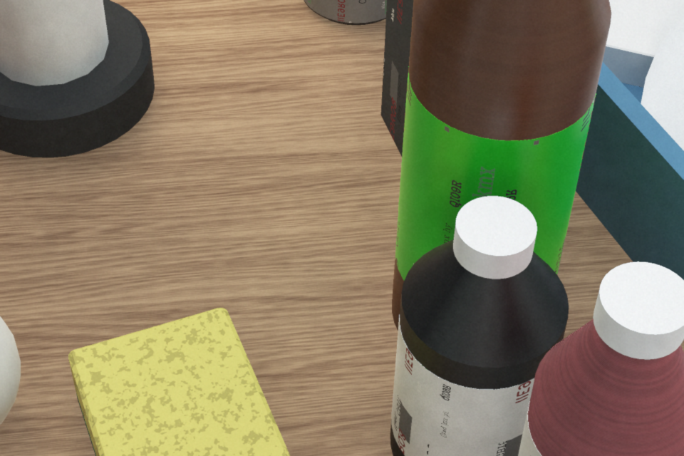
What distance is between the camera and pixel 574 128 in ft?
1.716

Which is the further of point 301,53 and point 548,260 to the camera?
point 301,53

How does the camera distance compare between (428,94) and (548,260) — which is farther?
(548,260)

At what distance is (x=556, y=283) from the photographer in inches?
20.50

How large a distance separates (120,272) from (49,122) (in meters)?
0.092

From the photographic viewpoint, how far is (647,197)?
64.0 centimetres

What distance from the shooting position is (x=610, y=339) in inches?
16.78

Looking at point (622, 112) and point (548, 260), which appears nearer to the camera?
point (548, 260)

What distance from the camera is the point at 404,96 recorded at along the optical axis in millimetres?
690

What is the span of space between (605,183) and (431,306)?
0.199 metres

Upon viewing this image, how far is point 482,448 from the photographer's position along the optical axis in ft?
1.782

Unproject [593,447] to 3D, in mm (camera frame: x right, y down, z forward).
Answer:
(84, 73, 446)

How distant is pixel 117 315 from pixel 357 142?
0.169 m

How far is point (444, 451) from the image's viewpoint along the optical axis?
0.550 meters

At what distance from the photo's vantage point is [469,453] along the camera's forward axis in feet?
1.791

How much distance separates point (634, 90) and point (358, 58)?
0.522ft

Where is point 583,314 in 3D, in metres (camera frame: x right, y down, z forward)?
(0.117, 0.042, 0.648)
